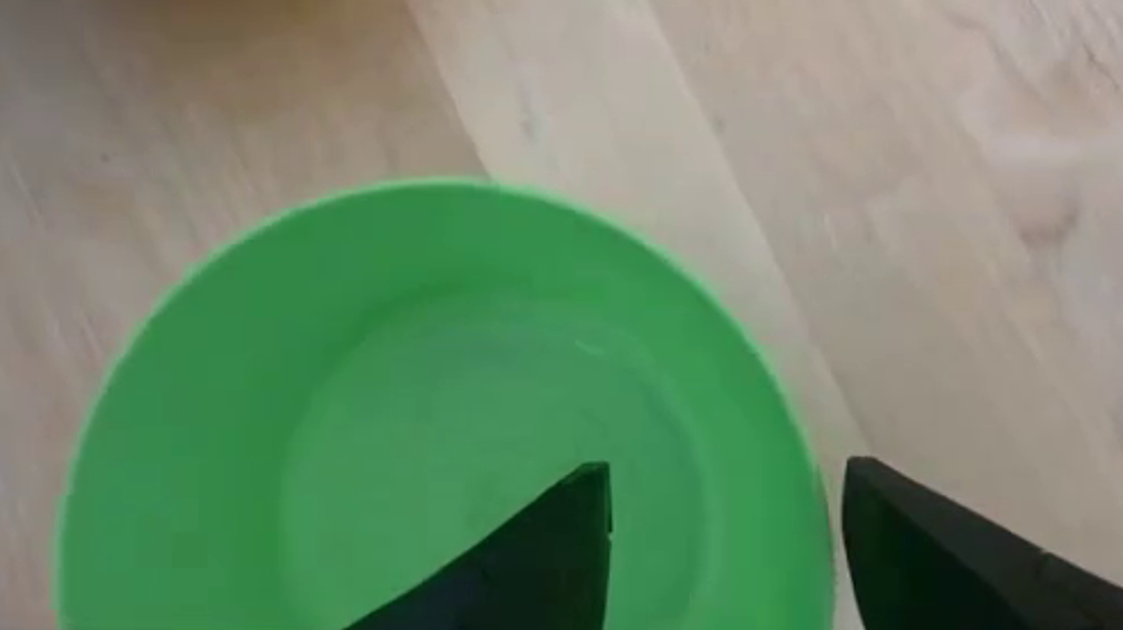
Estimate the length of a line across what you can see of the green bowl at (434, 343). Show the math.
Actual size: about 12.8 cm
Edges: (118, 365), (829, 551)
Apparent size = sqrt((829 - 118)^2 + (551 - 365)^2) = 735 px
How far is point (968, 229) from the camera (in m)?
0.166
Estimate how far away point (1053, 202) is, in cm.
16.6
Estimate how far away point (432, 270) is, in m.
0.148
